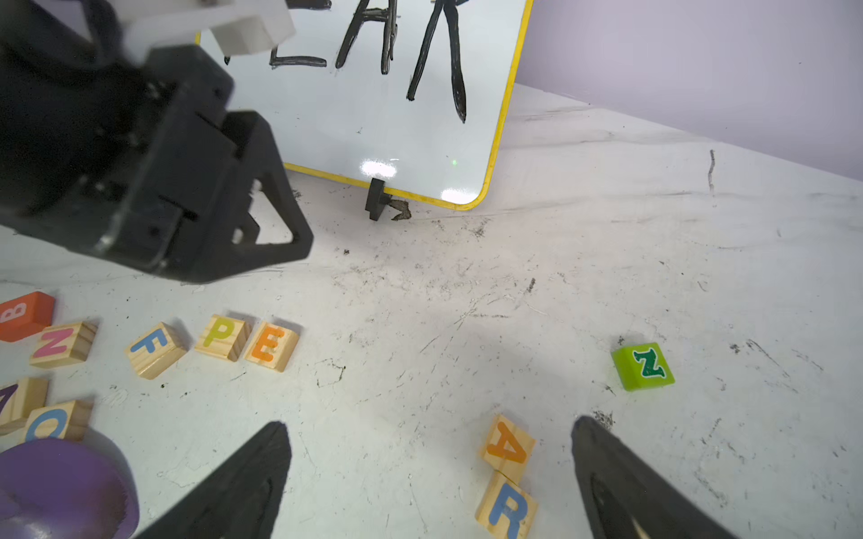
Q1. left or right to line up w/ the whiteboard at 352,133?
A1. left

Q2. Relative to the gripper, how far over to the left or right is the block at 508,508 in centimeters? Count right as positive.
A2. +5.2

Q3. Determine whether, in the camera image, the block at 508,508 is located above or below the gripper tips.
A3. below

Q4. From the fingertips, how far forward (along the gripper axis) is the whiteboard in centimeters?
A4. 26.7

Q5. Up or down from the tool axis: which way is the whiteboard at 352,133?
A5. up

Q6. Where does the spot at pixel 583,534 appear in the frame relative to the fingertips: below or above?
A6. below

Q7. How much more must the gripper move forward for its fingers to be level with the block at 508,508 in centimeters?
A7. 4.6

